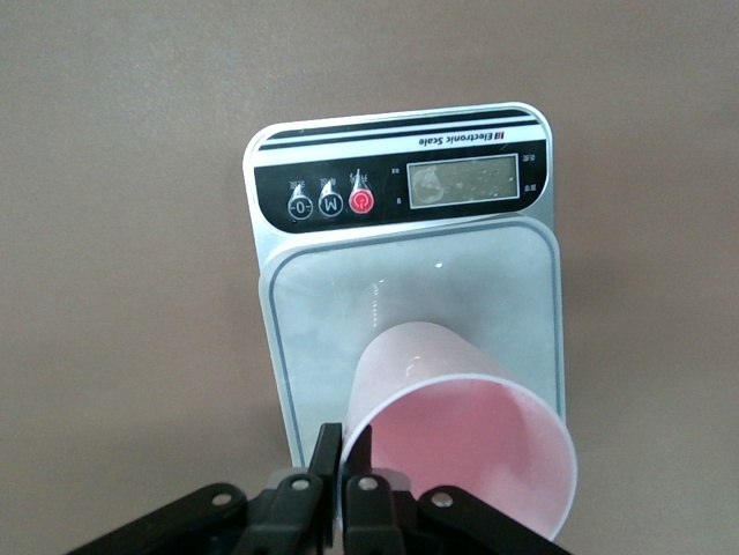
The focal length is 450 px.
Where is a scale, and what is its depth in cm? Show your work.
Position in the image: (409, 216)
Edge pixels: (260, 298), (559, 263)
Apparent span = √((559 − 260)² + (298 − 263)²) = 301 px
Real span ≈ 14.2 cm
Distance = focal length × real span ÷ apparent span = 450 × 14.2 ÷ 301 = 21.2 cm
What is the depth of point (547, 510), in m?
0.15
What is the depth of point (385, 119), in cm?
20.2
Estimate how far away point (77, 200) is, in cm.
22.3
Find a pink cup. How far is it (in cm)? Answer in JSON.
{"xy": [453, 422], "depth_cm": 21.3}
